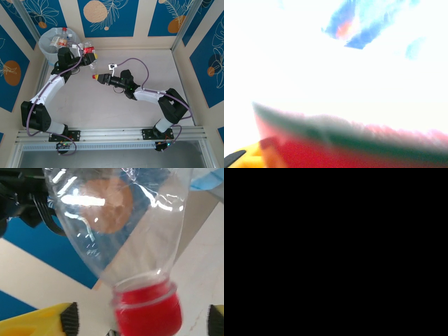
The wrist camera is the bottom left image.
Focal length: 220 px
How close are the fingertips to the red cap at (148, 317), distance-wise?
0.2 centimetres.

